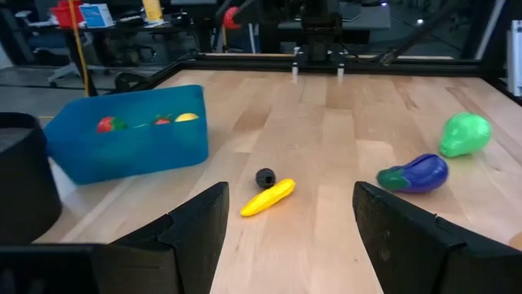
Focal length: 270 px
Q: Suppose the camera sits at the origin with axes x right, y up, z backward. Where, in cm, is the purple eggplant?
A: (15.7, -2.7, -26.3)
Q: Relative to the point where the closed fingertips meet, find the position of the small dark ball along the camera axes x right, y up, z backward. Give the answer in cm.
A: (-0.8, -0.9, -17.4)
